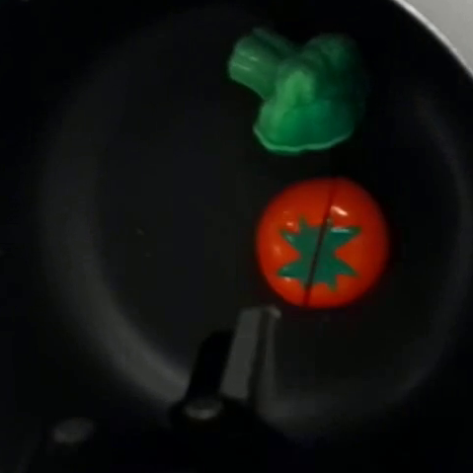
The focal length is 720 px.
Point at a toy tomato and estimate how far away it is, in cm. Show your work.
Location: (324, 229)
Endpoints: (258, 252), (387, 234)
Span in pixels = √((387 - 258)² + (252 - 234)²) = 130 px
True span ≈ 5.7 cm
Distance = focal length · true span / span in pixels = 720 · 5.7 / 130 = 31.6 cm
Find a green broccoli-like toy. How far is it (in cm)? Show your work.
Location: (306, 79)
Endpoints: (251, 89), (364, 98)
Span in pixels = √((364 - 251)² + (98 - 89)²) = 113 px
True span ≈ 4.8 cm
Distance = focal length · true span / span in pixels = 720 · 4.8 / 113 = 30.6 cm
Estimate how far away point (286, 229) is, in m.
0.310
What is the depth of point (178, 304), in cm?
36.5
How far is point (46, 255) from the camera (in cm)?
34.4
